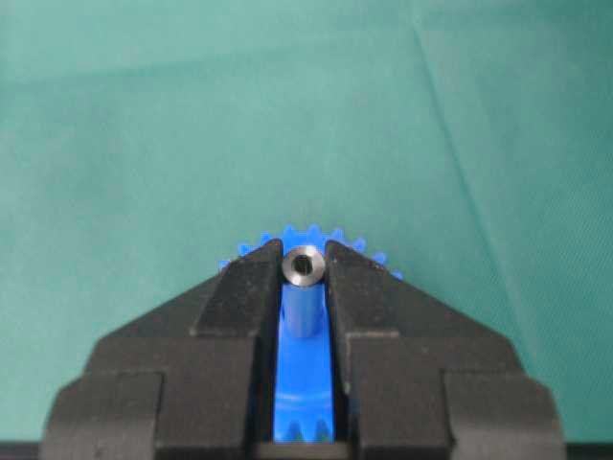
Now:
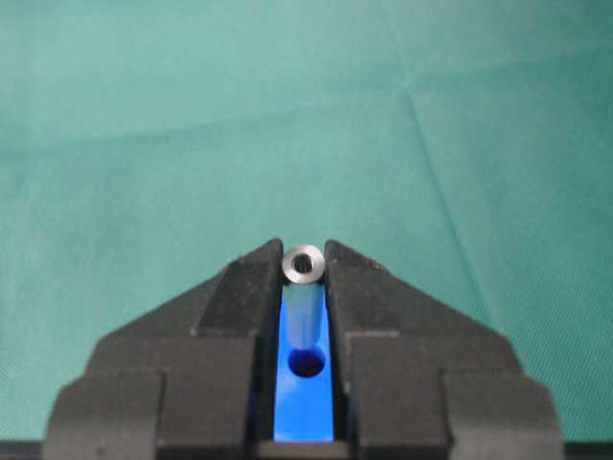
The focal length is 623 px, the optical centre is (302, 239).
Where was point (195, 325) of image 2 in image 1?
on the gripper
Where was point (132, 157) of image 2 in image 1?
[116, 94]
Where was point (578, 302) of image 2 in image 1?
[594, 256]
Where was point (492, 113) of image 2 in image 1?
[506, 52]
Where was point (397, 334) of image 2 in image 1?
on the gripper
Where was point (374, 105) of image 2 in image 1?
[379, 42]
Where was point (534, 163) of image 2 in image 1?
[550, 107]
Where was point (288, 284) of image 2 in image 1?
moved
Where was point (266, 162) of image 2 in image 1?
[261, 102]
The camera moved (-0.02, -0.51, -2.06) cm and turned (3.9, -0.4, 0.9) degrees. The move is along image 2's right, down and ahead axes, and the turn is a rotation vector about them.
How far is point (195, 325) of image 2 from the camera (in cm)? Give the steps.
In image 1: it moves with the camera, so can't triangulate
Estimated depth ≈ 9.9 cm
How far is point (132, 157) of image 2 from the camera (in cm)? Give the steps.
In image 1: (116, 94)
Lens distortion: small
With the camera's turn undone = (116, 94) rotated by (-3.9, 0.4, -0.9) degrees = (121, 141)
Shift in y = 141 - 157 = -16 px
Pixels from centre = 141 - 239 = -98 px
Depth = (focal length · move down - pixels from centre · move ahead) / shift = (623 · (-0.51) - (-98) · (-2.06)) / (-16) = (-317.73 - 201.88) / (-16) = -519.61 / (-16) = 32.5 cm
